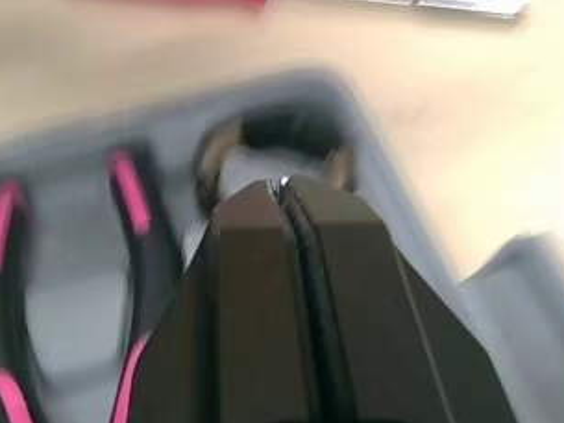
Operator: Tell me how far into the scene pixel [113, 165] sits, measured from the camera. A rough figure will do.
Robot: 20 cm
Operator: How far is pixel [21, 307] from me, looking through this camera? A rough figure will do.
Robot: 18 cm
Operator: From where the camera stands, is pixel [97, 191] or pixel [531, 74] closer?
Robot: Pixel [97, 191]
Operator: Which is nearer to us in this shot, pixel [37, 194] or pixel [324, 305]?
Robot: Pixel [324, 305]
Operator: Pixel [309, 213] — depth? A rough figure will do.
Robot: 8 cm
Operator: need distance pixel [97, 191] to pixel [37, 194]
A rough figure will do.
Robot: 2 cm
